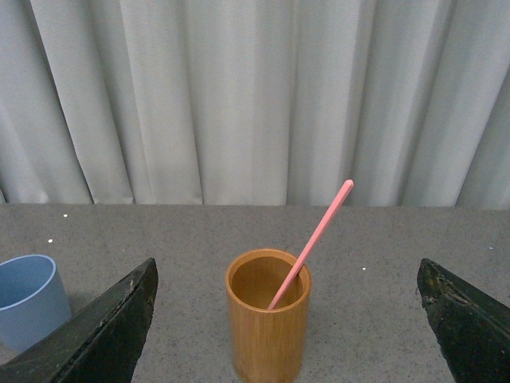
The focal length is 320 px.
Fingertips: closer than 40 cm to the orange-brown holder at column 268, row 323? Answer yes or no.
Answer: Yes.
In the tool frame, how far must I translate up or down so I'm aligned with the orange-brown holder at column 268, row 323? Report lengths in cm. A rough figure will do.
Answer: 16 cm down.
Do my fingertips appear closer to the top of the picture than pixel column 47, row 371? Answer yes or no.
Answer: Yes.
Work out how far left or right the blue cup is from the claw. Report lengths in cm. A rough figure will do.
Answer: 23 cm to the left.
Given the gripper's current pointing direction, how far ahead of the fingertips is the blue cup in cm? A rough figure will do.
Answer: About 14 cm.
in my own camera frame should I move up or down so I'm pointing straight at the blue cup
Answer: Down.
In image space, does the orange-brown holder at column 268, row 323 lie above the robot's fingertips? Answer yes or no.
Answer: No.
